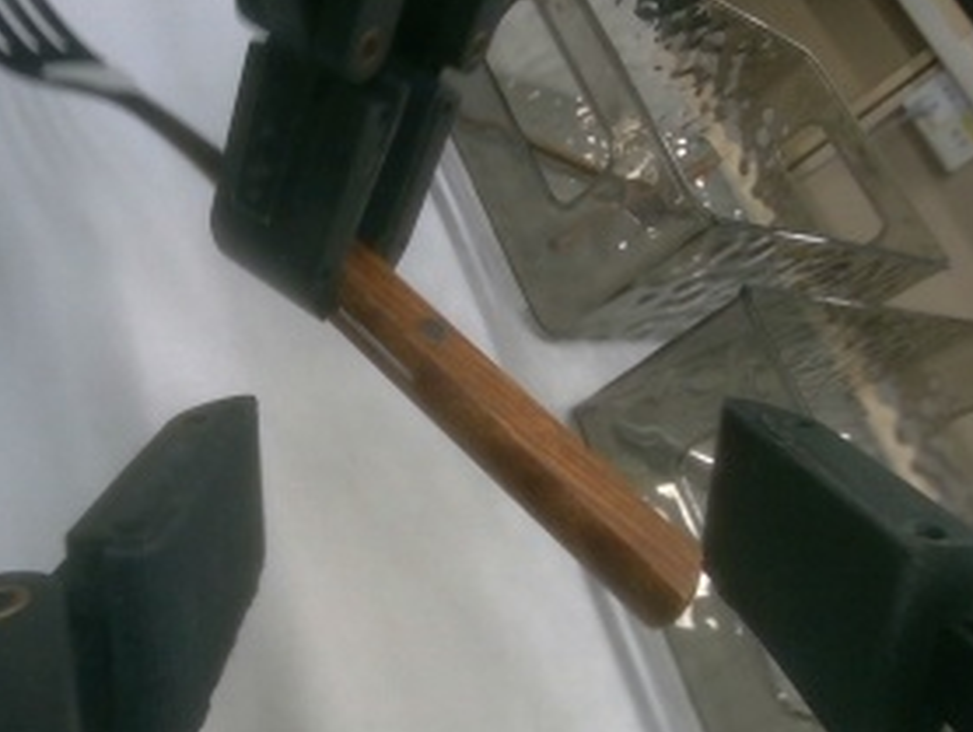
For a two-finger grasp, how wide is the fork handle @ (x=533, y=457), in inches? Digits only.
0.5

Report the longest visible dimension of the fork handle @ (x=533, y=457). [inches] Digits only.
3.0

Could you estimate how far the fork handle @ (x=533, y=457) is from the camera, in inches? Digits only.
4.9

